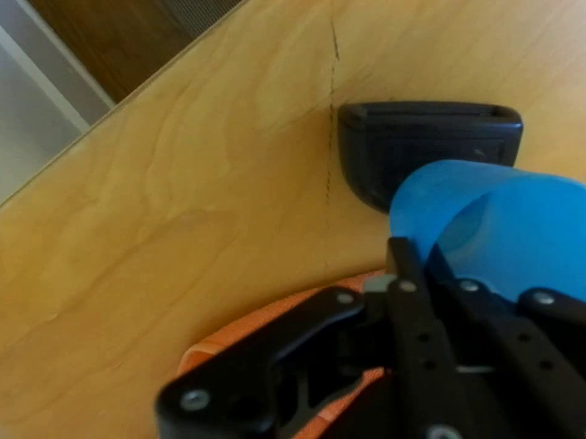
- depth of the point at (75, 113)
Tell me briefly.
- 892 mm from the camera.
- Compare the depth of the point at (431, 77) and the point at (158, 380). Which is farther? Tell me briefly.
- The point at (158, 380) is farther.
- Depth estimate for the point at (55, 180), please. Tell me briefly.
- Somewhere near 278 mm.
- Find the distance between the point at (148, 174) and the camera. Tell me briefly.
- Roughly 277 mm.
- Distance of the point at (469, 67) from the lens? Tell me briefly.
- 256 mm or so.
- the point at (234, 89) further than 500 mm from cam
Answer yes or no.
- No.
